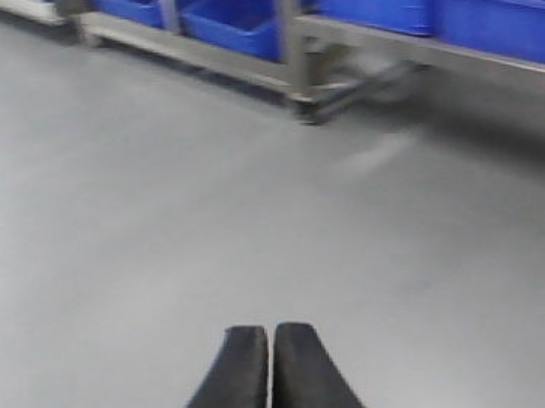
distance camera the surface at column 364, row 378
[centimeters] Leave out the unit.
150.1
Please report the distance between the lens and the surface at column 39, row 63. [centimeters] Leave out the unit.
327.2
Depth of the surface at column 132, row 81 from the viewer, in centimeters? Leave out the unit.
299.8
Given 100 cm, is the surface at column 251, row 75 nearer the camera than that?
No
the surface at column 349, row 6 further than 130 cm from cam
Yes
